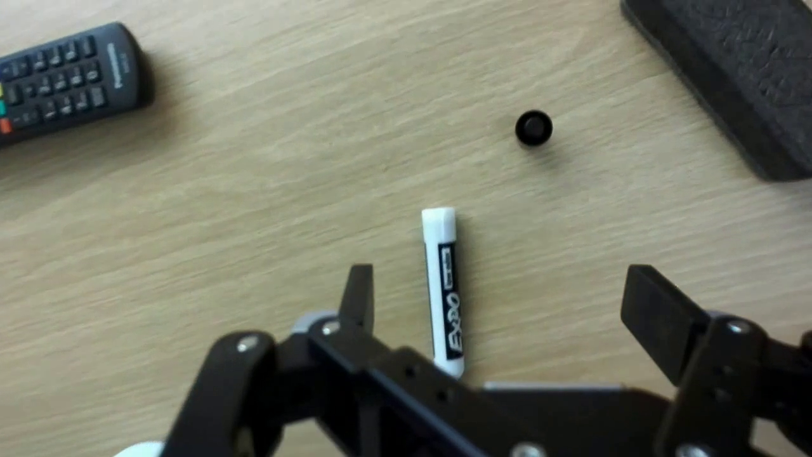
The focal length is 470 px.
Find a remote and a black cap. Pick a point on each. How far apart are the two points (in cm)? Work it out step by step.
Remote: pixel (77, 80), depth ≈ 27.0 cm
Black cap: pixel (534, 124), depth ≈ 23.4 cm
Offset across the image ≈ 25.7 cm
Depth offset = 27.0 - 23.4 = 3.6 cm
Distance = sqrt(offset across the image^2 + depth offset^2) = sqrt(25.7^2 + 3.6^2) = 26.0 cm
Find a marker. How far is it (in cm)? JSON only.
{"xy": [438, 216], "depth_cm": 25.4}
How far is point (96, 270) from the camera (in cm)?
30.6
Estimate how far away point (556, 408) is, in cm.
9.0
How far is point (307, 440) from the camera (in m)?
0.294
